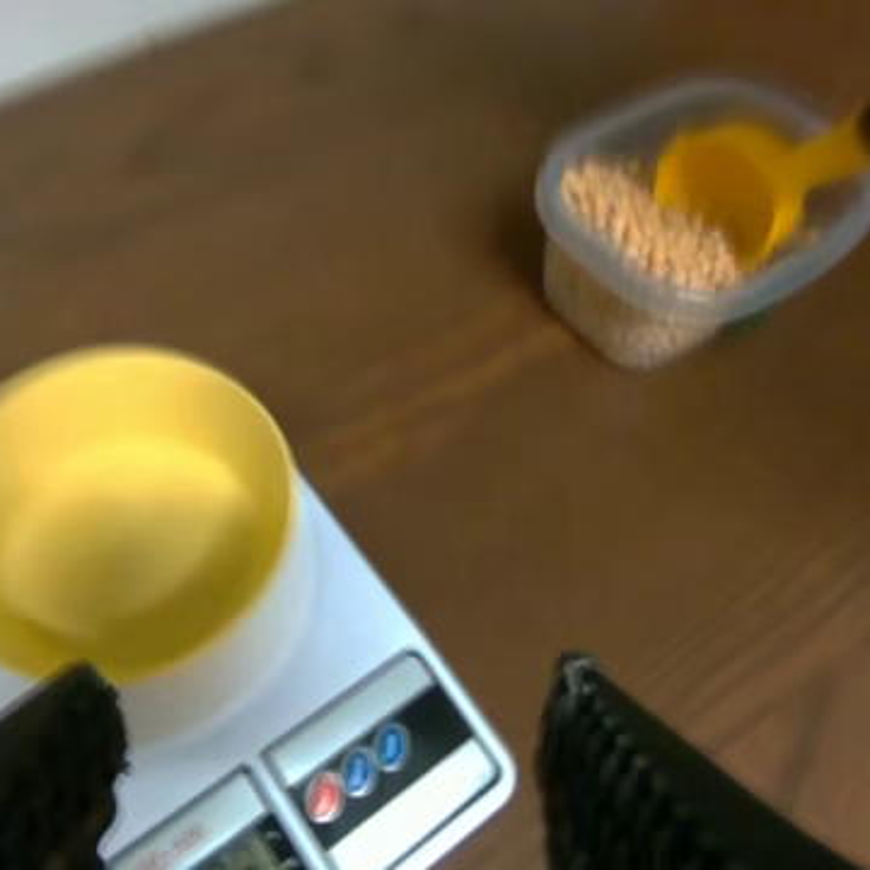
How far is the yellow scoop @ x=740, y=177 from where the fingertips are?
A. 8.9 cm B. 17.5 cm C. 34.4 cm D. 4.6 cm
C

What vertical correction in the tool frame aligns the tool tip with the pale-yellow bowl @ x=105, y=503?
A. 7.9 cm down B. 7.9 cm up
A

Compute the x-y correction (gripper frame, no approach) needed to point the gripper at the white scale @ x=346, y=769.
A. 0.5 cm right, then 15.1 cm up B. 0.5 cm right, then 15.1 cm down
B

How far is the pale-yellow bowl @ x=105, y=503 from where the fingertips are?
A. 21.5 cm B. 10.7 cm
A

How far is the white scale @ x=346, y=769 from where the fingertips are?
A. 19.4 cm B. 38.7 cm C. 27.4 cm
A

